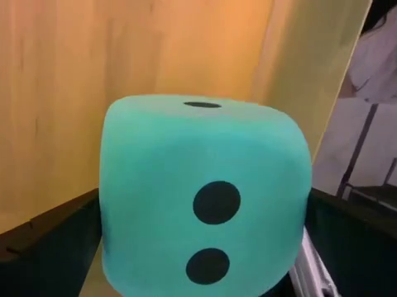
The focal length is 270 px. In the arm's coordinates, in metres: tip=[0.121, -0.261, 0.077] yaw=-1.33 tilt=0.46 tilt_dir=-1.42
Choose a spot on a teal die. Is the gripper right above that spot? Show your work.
Teal die: pixel (199, 194)
Spot straight below the gripper: (205, 197)
Offset right in the image ≈ -0.011 m
Offset up in the image ≈ 0.012 m
Image right, in the arm's axes = (cos(yaw), sin(yaw)) = (cos(-1.33), sin(-1.33)) = (0.238, -0.971)
Image up, in the arm's axes = (-sin(yaw), cos(yaw)) = (0.971, 0.238)
Move = offset right × image right + offset up × image up = -0.011 × (0.238, -0.971) + 0.012 × (0.971, 0.238) = (0.009, 0.014) m
Goal = tip + move = (0.121, -0.261) + (0.009, 0.014) = (0.130, -0.247) m
Length of the move = √(0.009² + 0.014²) = 0.017 m
Lined up (within 0.02 m)? 0.017 < 0.02, so yes
